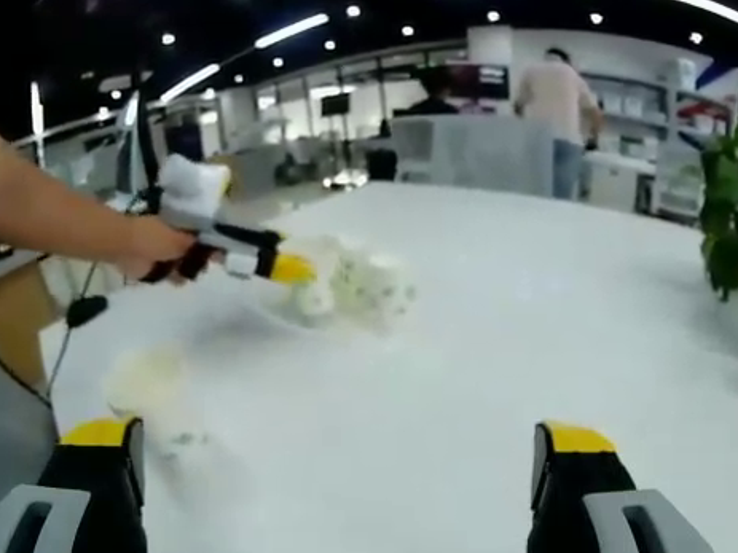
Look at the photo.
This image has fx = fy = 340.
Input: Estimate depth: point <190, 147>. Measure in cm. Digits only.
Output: 508.6
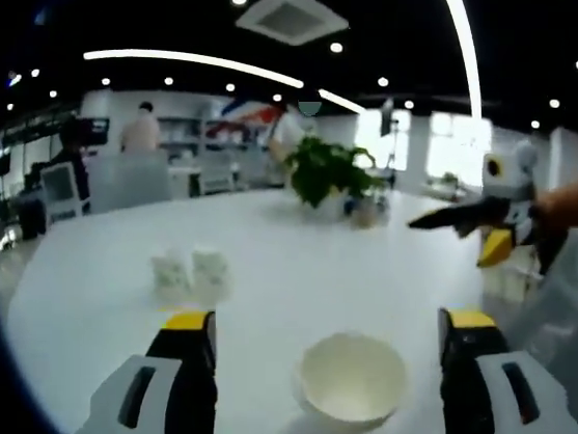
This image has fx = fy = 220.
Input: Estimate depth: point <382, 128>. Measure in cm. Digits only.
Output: 199.7
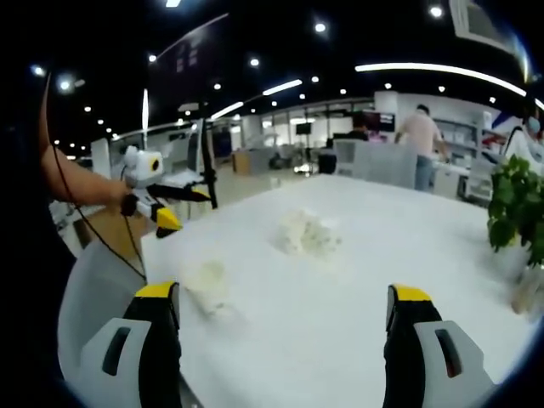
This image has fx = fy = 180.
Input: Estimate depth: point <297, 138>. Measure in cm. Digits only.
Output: 579.4
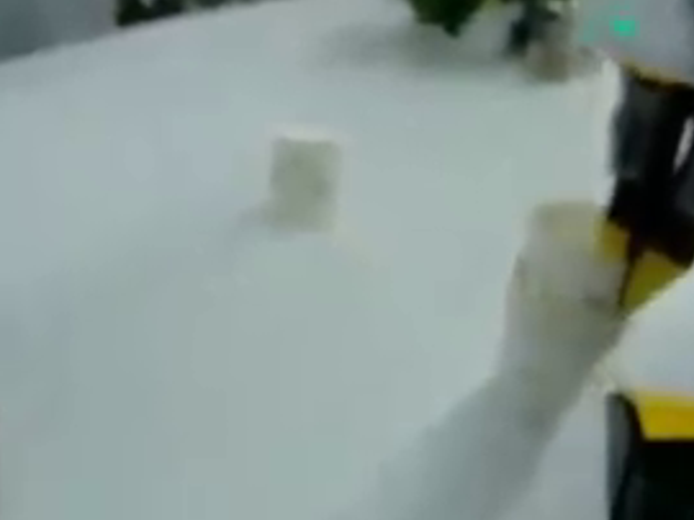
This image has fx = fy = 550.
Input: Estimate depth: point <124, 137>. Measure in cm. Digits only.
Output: 61.8
